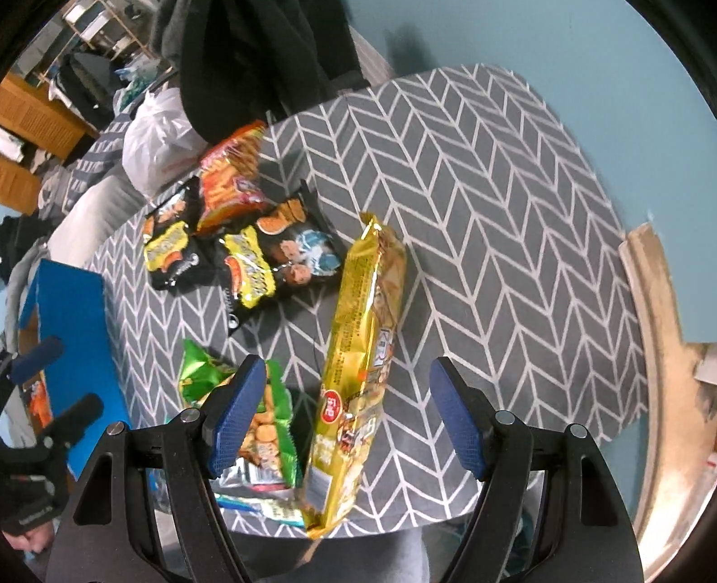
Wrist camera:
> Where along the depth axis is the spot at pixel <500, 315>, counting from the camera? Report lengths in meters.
0.175 m
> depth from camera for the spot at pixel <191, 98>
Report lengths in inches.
9.8 in
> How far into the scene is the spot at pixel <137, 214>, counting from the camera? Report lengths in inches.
10.6 in
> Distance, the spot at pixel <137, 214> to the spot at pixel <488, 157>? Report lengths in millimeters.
402 mm
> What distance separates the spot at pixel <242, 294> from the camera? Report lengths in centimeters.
18.4 cm
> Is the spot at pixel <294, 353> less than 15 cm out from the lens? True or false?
false
